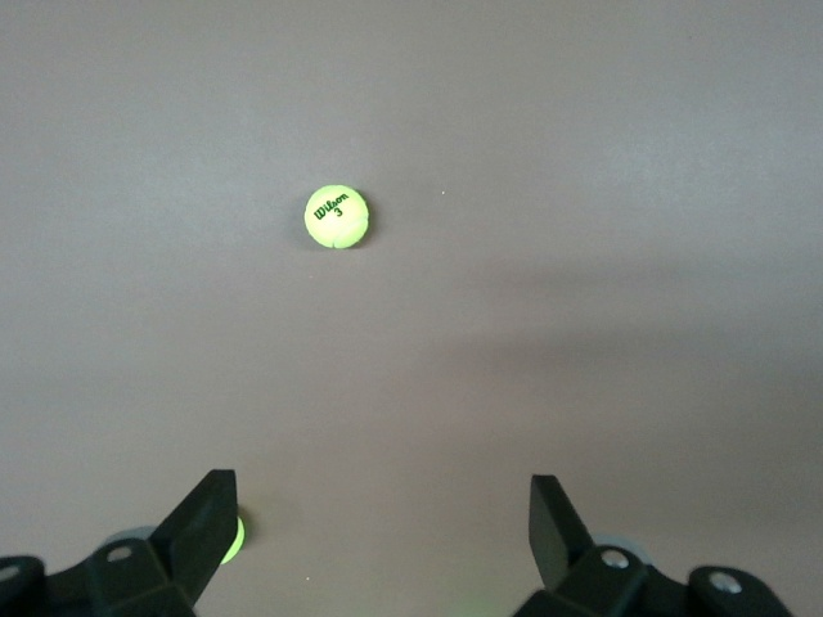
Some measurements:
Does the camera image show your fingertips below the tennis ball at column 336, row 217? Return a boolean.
True
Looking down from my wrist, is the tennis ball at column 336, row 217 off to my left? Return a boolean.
True
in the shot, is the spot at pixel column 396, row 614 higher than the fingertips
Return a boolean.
False
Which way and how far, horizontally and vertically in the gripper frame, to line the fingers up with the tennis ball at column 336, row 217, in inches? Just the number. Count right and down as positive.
[-2.9, -5.1]
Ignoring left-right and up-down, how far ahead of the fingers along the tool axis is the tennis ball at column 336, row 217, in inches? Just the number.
14.4
